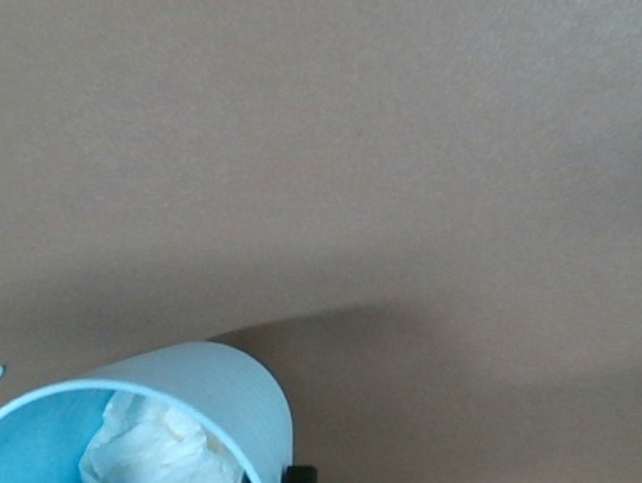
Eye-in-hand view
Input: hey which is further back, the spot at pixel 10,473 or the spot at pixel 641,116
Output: the spot at pixel 641,116
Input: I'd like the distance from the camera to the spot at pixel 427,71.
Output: 20.4 centimeters
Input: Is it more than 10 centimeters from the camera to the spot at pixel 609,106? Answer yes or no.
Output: yes
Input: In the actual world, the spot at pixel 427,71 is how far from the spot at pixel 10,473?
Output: 16.2 centimeters
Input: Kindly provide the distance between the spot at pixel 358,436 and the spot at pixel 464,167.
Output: 9.9 centimeters
